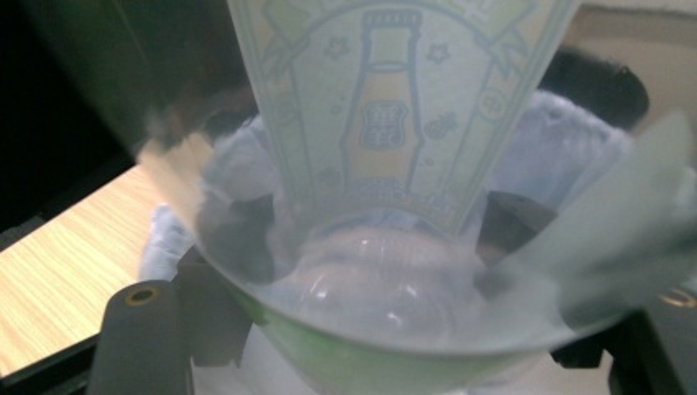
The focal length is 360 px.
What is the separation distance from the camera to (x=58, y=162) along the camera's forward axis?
134.4cm

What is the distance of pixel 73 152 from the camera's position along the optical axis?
1379mm

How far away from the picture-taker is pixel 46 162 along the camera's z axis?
4.300ft

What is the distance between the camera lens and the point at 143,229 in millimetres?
511

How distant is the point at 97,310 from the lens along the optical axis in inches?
16.58

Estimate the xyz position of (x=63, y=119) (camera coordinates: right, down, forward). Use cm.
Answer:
(-105.5, -28.8, 131.3)

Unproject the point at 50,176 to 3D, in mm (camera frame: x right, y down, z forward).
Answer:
(-1121, -76, 1334)

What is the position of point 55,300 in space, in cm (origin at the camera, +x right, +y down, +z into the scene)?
(-35.7, 12.6, 43.3)

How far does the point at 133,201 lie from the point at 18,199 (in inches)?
43.81

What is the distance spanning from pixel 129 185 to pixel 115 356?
61.7cm

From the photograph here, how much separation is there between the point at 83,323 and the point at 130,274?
0.07 m

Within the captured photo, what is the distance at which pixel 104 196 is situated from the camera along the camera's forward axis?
56.4 centimetres

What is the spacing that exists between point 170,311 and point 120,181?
628 mm

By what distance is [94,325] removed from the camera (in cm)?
40.8

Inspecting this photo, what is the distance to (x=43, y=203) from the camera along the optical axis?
1346 millimetres

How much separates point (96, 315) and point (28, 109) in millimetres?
1209

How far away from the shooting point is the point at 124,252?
483mm
